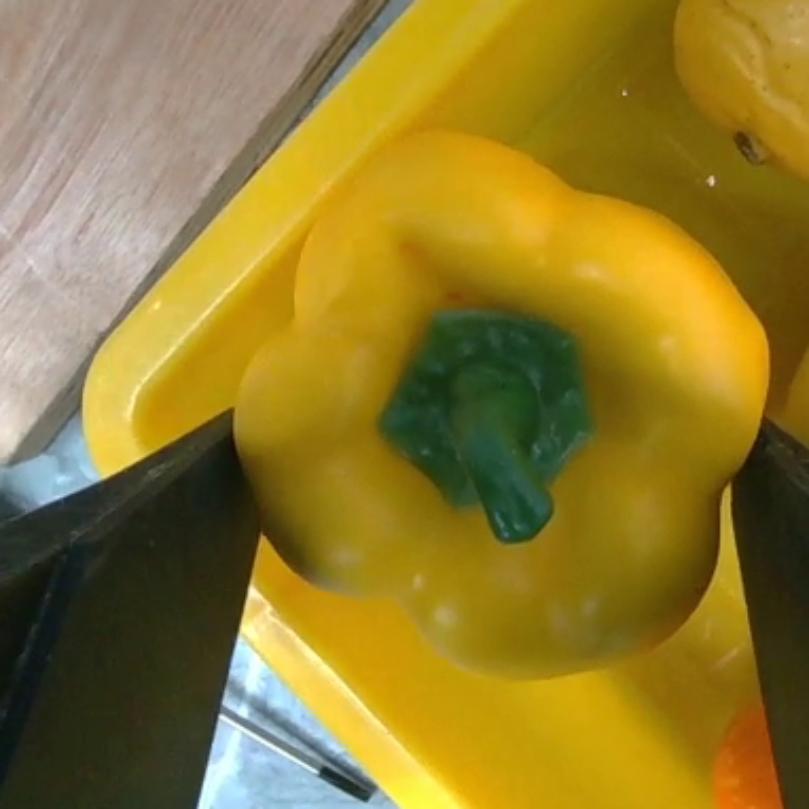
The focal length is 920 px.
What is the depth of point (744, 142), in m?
0.143
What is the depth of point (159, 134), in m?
0.195
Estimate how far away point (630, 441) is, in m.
0.114
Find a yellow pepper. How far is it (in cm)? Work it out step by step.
Pixel: (500, 399)
Endpoints: (293, 318), (718, 513)
Size in the image = sqrt((718 - 293)^2 + (513 - 318)^2) = 468 px
Actual size: about 6.0 cm
Depth = focal length * actual size / size in the image = 920 * 6.0 / 468 = 11.8 cm
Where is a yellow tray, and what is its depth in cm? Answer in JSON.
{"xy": [526, 56], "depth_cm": 14.6}
